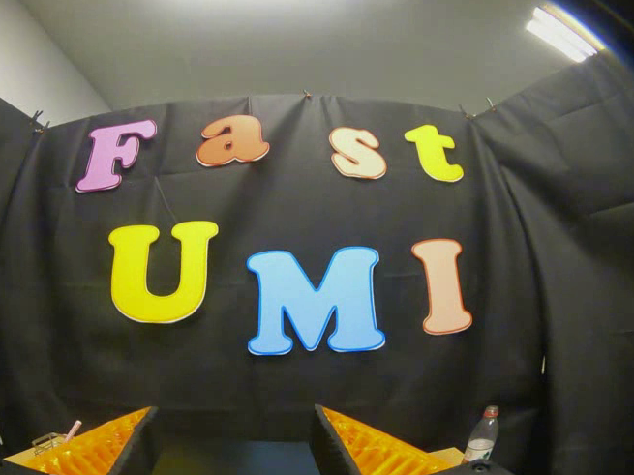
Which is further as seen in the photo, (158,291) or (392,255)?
(392,255)

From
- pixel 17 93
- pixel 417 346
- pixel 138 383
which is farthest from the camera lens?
pixel 17 93

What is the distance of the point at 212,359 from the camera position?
70.1 cm

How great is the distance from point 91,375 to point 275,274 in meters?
0.61

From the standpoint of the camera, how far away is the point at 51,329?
64.1cm

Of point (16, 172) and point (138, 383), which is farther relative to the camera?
point (16, 172)

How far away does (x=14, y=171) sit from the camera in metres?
0.78

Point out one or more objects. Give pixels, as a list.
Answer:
- pink stick (75, 429)
- clear plastic bottle (480, 436)

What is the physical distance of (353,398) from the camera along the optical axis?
0.71 m

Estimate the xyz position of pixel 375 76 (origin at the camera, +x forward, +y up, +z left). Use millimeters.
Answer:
(2003, 1340, -488)

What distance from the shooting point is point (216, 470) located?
308 millimetres

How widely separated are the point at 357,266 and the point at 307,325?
0.743 feet

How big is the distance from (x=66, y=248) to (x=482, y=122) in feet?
5.32

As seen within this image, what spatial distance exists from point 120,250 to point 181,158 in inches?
15.55

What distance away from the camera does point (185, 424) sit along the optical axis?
0.62 metres

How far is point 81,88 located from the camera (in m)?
1.64

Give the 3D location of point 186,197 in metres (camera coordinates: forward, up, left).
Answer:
(0.876, 0.145, 0.376)

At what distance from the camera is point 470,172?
3.504 ft
